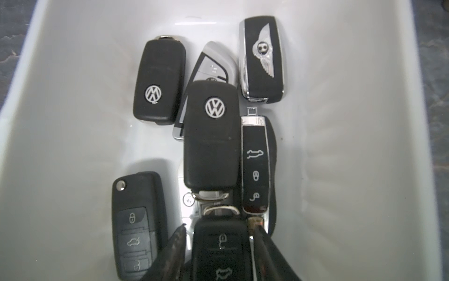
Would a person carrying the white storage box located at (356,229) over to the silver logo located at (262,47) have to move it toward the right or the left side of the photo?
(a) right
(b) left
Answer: b
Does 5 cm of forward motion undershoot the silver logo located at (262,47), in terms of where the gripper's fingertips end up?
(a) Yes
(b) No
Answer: a
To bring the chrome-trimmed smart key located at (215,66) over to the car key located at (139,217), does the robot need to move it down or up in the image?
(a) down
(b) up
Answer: a
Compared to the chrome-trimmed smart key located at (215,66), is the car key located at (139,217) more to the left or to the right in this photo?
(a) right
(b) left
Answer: b
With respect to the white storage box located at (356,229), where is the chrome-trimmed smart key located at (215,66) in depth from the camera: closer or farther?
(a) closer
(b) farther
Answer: b
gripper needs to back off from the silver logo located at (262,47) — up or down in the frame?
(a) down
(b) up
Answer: a
